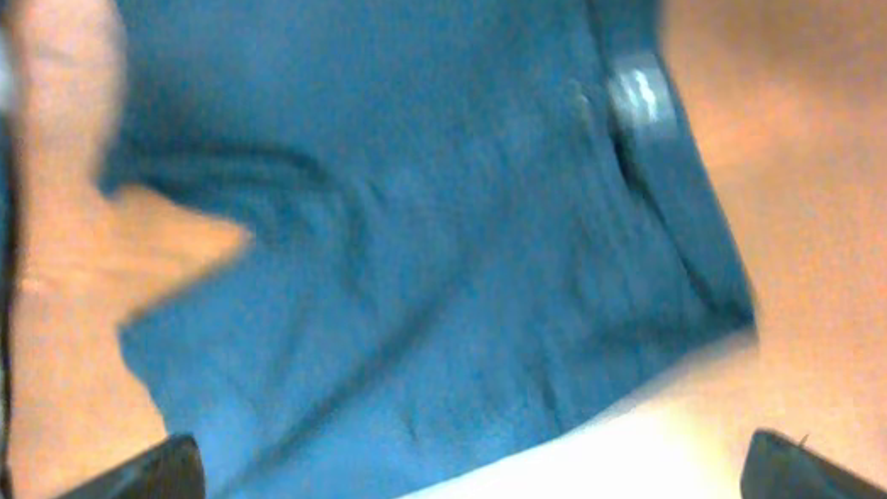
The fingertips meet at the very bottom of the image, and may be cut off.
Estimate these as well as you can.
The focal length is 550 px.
- Looking at the image, is the navy garment at <485, 269> situated on the gripper's left or right?
- right
